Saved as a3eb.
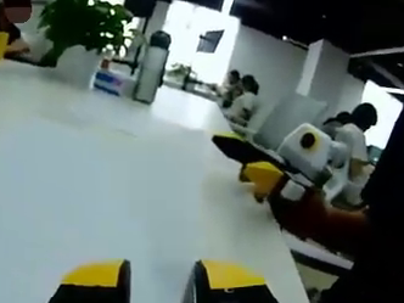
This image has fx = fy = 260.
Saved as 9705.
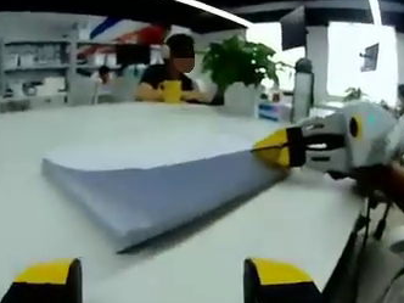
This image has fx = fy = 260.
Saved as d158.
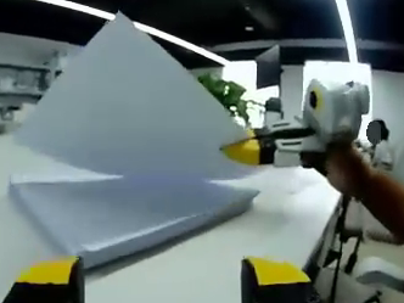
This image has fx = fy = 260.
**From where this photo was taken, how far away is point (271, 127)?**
13.2 in.

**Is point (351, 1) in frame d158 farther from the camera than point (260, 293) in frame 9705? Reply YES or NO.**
YES.

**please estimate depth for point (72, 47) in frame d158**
189.5 in.

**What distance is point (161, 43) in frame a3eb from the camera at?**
28.8 in.

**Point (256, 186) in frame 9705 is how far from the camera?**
11.2 in.

